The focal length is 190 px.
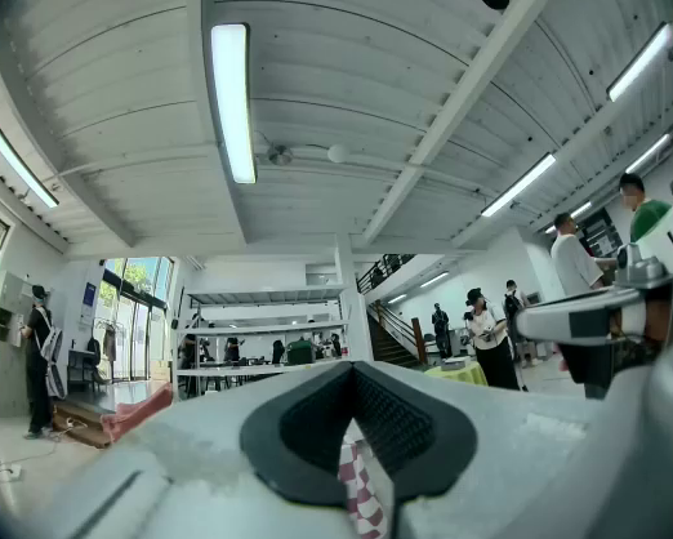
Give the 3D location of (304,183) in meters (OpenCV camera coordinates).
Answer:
(-0.352, -0.940, 2.012)

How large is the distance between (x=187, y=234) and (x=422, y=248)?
391.7 centimetres

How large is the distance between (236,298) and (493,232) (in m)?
4.80

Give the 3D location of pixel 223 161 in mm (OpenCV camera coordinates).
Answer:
(-983, -920, 1421)

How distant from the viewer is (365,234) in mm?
3007

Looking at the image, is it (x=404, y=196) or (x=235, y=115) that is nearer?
(x=235, y=115)

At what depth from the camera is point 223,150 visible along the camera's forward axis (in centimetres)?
134.6

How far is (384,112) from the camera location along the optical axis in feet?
4.31

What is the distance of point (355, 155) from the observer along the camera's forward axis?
67.61 inches

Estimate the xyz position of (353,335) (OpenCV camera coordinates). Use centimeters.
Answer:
(21.3, 83.1, 235.7)

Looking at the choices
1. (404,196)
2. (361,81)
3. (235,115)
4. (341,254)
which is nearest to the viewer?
(235,115)

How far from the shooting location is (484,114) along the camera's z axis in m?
1.23

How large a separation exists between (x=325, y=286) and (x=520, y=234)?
13.277ft

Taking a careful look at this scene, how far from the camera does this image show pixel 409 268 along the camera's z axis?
4.70 m

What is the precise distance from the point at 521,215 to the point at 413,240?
230.3 centimetres

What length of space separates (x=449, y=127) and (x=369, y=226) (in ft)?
5.84

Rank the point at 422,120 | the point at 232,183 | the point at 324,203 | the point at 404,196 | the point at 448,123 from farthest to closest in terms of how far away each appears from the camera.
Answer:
the point at 324,203, the point at 404,196, the point at 232,183, the point at 422,120, the point at 448,123

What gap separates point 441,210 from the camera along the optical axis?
2.69 m

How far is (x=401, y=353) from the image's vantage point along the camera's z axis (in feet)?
15.63

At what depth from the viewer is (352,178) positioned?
6.569ft

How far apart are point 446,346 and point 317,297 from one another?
3.82 metres

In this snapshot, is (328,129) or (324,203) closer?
(328,129)
